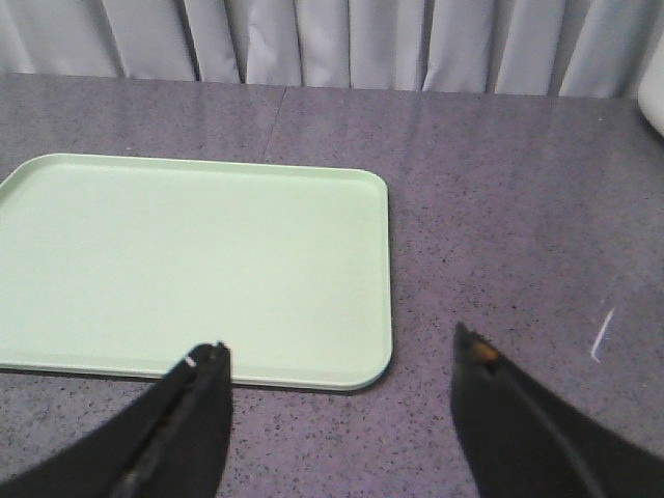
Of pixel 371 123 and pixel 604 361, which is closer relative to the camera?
pixel 604 361

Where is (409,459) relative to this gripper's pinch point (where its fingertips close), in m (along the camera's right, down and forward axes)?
(0.045, 0.100, 0.189)

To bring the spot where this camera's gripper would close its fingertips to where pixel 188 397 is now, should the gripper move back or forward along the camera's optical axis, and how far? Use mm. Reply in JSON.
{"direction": "back", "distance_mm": 29}

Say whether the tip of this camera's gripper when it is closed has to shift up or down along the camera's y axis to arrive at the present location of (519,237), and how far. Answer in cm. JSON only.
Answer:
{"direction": "up", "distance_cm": 3.2}

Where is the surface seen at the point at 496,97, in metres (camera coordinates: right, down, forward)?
(0.229, -0.191, 0.701)

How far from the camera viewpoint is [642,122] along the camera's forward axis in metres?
0.646

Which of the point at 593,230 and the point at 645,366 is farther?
the point at 593,230

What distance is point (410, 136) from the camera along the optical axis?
2.010 ft

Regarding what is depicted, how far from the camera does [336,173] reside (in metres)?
0.530

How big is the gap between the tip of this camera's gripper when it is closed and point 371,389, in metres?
0.238

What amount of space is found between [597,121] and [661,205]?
0.181 meters

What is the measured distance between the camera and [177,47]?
0.703 m

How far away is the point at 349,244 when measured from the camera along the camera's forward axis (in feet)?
1.488

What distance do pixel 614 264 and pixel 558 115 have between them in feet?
0.936

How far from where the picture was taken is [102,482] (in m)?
0.064

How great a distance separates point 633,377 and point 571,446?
0.339 metres

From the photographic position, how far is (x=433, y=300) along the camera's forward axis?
1.331ft

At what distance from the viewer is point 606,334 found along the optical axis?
0.381 meters

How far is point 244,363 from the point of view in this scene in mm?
355

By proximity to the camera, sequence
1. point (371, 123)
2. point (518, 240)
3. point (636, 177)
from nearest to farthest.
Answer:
point (518, 240)
point (636, 177)
point (371, 123)

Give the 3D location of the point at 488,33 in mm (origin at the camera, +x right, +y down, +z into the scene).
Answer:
(203, -259, 656)

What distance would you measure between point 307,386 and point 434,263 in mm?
166

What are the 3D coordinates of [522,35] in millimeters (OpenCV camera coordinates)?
(246, -256, 656)

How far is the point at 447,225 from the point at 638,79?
419 mm

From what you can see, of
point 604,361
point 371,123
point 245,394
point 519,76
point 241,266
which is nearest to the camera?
point 245,394

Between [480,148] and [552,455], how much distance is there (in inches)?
22.01

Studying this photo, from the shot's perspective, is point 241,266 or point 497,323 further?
point 241,266
